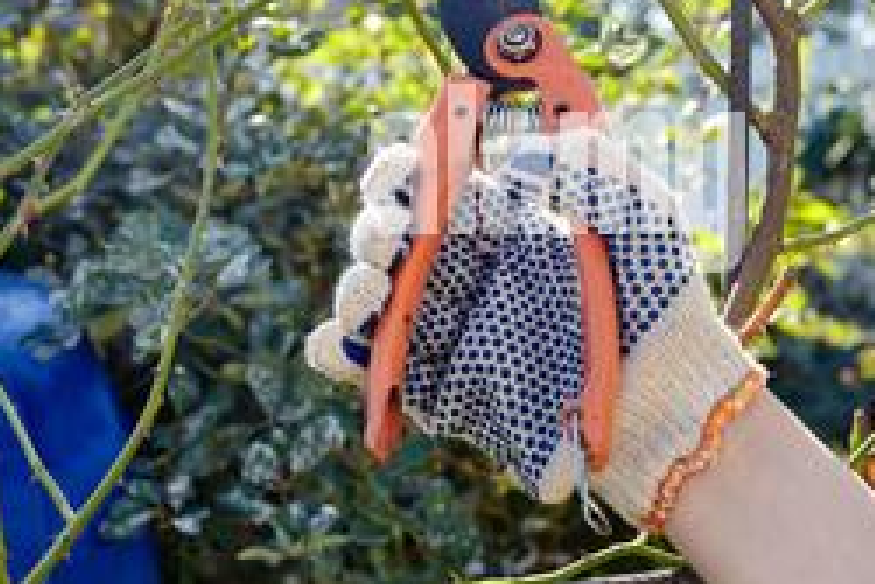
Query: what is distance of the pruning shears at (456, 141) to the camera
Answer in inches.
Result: Looks like 46.8 inches.
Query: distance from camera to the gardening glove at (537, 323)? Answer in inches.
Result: It's about 47.5 inches away.
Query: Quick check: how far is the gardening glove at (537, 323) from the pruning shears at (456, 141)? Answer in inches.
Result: Roughly 2.8 inches.
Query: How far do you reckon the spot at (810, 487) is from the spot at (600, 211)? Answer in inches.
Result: Roughly 4.7 inches.
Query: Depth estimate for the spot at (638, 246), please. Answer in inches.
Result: I'd say 46.7 inches.
